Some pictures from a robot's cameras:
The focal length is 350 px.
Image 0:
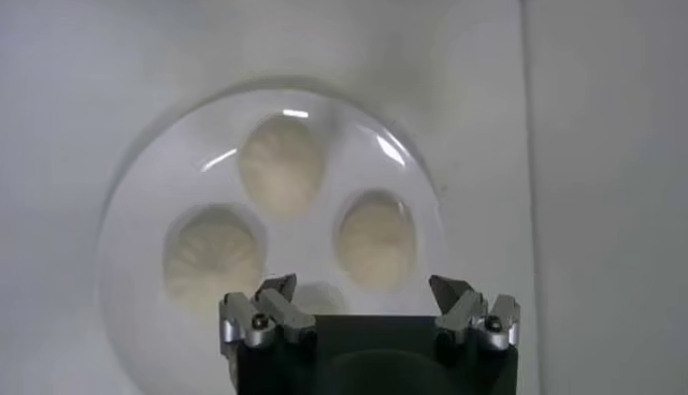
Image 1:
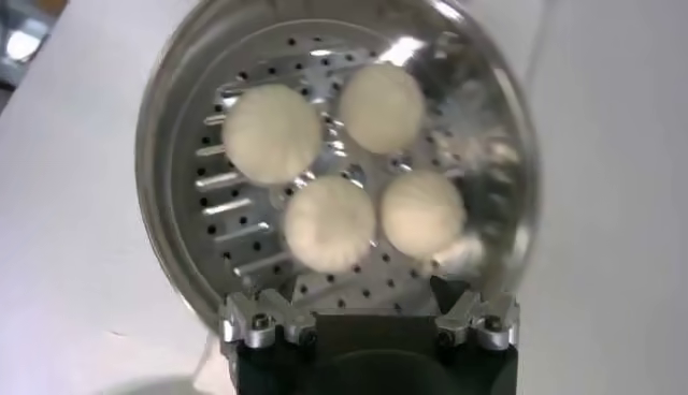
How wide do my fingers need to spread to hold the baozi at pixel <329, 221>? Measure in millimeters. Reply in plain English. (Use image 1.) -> Close to 70 millimeters.
